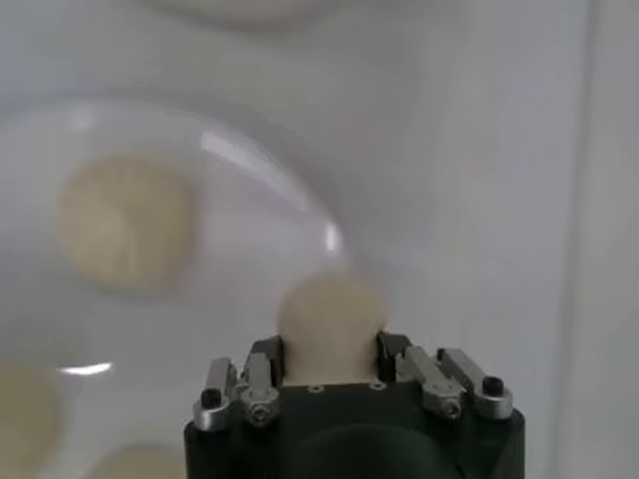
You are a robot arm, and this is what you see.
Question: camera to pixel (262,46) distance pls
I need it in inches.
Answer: 12.9 in

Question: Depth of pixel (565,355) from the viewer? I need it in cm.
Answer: 39.6 cm

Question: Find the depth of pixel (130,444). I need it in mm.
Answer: 268 mm

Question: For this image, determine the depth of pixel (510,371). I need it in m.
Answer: 0.376 m

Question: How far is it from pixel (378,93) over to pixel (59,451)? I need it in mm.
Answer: 341 mm

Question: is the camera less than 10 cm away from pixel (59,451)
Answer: nope

